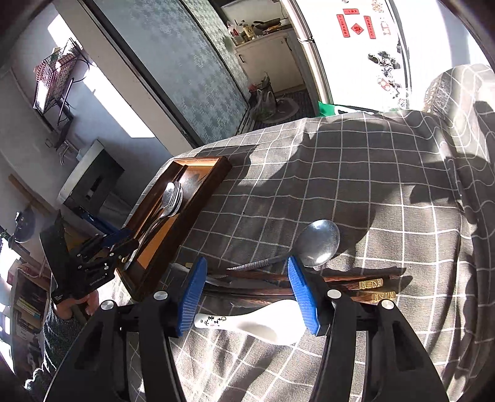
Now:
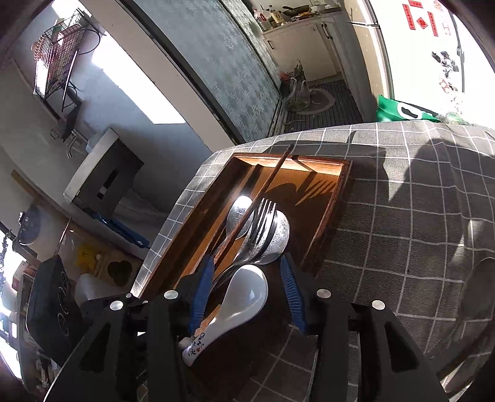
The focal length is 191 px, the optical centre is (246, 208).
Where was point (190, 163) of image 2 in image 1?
hidden
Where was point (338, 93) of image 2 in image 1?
[303, 102]
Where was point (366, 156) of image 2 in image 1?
[243, 151]
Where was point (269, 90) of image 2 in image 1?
[236, 102]
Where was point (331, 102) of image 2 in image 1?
[295, 110]
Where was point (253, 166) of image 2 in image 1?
[182, 166]
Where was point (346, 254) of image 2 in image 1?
[213, 207]
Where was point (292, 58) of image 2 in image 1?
[261, 70]
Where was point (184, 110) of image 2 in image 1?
[154, 127]
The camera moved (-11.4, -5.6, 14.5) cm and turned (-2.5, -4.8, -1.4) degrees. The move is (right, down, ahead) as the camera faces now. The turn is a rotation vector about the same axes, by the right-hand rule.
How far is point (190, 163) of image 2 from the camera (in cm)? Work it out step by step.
In image 1: hidden, so can't triangulate
Depth ≈ 72.3 cm
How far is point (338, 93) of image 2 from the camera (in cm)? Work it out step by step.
In image 1: (303, 102)
Lens distortion: too large to triangulate
Depth ≈ 127.0 cm
